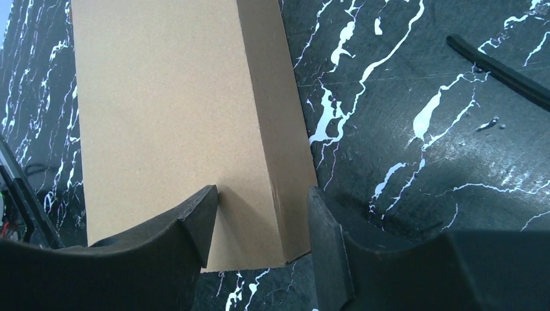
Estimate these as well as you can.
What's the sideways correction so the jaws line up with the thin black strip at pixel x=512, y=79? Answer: 12.4 cm right
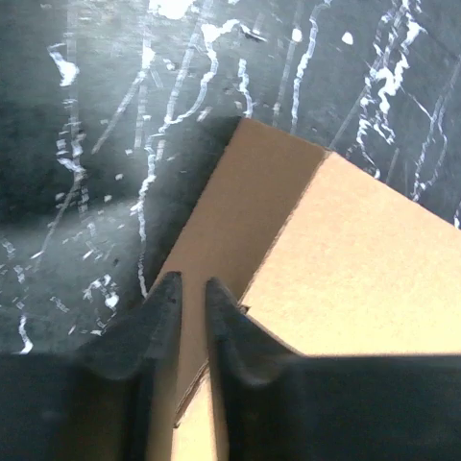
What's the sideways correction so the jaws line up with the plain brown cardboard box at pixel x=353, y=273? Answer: 6.3 cm right
